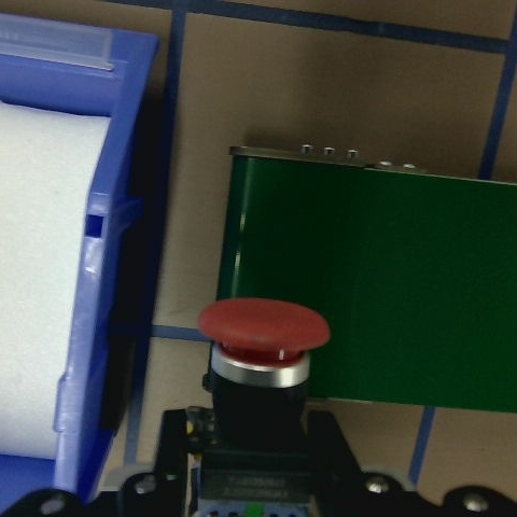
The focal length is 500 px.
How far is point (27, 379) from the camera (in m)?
0.362
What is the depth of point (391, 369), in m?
0.326
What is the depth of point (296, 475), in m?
0.139
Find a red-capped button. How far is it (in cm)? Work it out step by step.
Pixel: (252, 327)
Opposite edges: (198, 322), (328, 338)
Size in pixels = √((328 - 198)² + (338 - 322)²) = 131 px
Real size ≈ 3.9 cm
Distance = focal length · real size / size in pixels = 500 · 3.9 / 131 = 14.9 cm
